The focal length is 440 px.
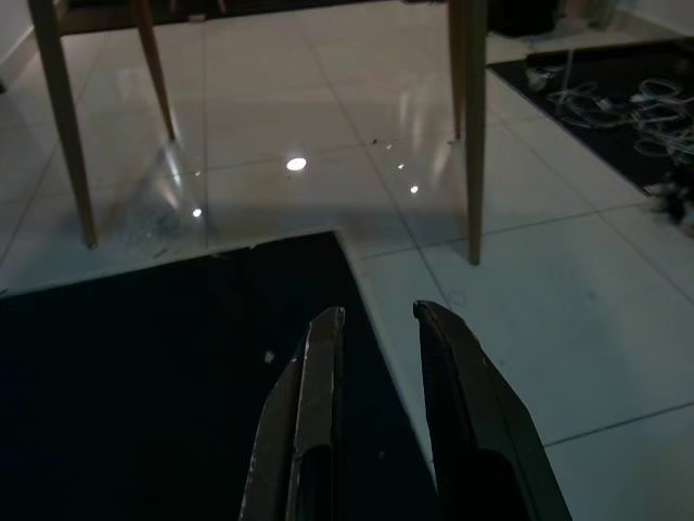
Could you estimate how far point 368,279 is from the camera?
1045 mm

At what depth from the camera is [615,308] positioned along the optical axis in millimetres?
969

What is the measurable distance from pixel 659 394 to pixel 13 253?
151.8 cm

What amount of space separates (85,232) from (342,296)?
679 mm

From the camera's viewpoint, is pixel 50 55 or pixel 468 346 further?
pixel 50 55

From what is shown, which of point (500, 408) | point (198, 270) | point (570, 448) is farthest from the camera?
point (198, 270)

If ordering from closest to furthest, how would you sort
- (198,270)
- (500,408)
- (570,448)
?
(500,408) → (570,448) → (198,270)

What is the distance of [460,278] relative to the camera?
104.2cm

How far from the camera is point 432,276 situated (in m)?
1.049

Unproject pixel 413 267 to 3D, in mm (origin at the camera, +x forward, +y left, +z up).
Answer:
(1070, -163, -29)

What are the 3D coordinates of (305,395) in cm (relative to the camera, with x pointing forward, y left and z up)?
(7.4, 0.7, -2.4)

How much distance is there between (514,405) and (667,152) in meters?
1.662

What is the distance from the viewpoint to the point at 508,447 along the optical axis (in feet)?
0.219

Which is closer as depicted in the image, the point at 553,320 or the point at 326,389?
the point at 326,389

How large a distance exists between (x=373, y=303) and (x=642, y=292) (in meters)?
0.616

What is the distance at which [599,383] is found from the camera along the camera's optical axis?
0.855 metres

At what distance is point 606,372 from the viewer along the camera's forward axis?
869 mm

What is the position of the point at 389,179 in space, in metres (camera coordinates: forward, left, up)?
(1.325, -0.130, 0.229)

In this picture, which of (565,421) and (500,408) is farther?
(565,421)

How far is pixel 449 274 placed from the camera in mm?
1053

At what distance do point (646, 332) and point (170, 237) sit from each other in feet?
3.762

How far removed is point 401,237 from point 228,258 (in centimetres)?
44.6

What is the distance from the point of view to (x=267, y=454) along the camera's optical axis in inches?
2.69
